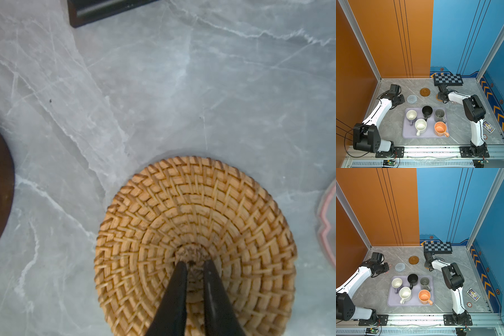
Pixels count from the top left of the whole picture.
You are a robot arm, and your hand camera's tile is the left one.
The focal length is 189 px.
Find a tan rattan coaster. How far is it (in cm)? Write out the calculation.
Pixel: (193, 209)
Opposite edges: (96, 246), (296, 246)
Apparent size = 296 - 96 = 200 px
True size: about 10.7 cm
Distance = focal length * true size / apparent size = 189 * 10.7 / 200 = 10.1 cm
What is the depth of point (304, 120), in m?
0.105
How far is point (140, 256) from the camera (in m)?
0.103
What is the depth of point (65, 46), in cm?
13.3
